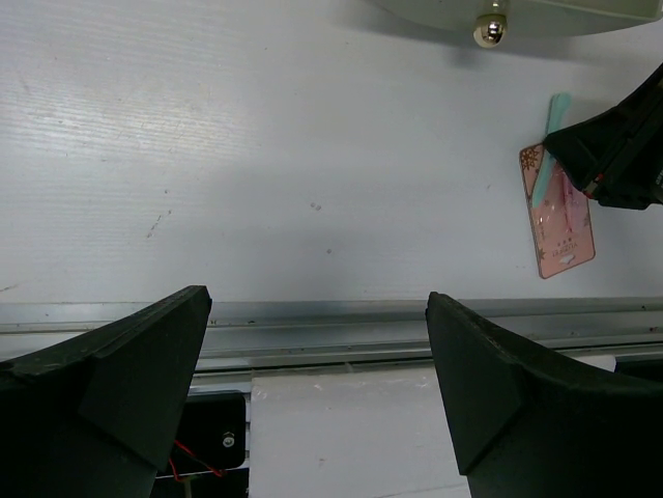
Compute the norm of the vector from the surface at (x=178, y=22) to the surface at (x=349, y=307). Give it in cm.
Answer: approximately 26.3 centimeters
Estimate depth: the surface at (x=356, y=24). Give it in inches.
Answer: approximately 12.5 inches
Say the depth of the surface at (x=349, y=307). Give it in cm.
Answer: approximately 37.3 centimeters
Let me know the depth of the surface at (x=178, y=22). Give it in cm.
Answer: approximately 28.8 centimeters
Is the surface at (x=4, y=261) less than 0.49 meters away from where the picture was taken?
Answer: yes
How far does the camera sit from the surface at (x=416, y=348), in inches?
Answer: approximately 16.2 inches
